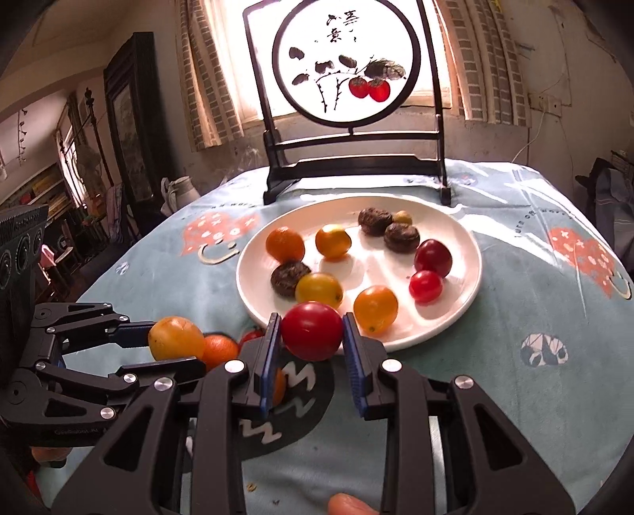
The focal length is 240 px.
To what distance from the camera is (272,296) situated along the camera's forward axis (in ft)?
0.775

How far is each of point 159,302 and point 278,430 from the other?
9.11 inches

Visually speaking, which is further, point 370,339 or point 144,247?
point 144,247

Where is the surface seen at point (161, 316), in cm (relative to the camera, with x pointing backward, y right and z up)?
(-25.1, -18.8, -7.1)

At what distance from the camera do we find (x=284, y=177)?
0.507 m

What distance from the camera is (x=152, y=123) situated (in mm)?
1131

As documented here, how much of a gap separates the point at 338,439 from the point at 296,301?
13.2cm

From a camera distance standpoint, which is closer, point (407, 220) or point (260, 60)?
point (407, 220)

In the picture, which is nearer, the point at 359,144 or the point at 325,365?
the point at 325,365

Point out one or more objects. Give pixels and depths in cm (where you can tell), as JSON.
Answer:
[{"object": "black-framed round painted screen", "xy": [345, 63], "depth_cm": 33.3}, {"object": "red tomato", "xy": [312, 331], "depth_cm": 10.7}, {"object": "white plate", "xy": [440, 314]}]

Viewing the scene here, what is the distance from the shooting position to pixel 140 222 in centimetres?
157.9

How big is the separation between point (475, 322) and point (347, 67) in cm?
43.8

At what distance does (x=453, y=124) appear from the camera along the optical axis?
78.4 centimetres

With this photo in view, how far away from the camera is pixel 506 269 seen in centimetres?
19.7

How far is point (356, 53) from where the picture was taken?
31.0cm

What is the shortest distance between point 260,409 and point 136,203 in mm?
2007

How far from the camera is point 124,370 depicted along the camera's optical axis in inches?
3.56

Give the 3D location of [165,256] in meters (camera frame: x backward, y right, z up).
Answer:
(-0.363, -0.254, 0.004)
